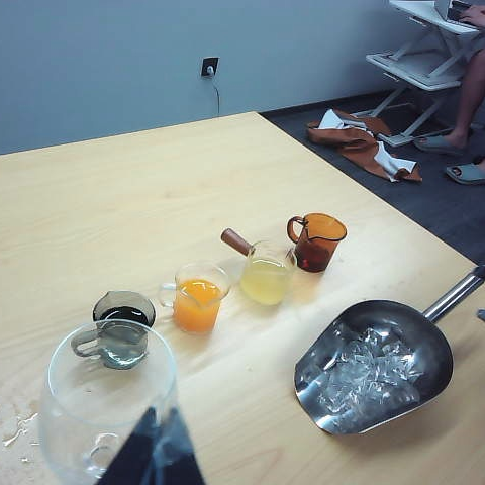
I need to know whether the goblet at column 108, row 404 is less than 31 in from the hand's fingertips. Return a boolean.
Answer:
true
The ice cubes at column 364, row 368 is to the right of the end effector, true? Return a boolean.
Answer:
true
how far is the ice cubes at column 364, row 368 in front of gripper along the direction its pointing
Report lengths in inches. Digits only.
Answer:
11.3
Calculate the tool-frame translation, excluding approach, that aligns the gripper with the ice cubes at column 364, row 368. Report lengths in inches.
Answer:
right: 6.7, then down: 10.3
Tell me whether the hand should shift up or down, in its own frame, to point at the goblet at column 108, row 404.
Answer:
down
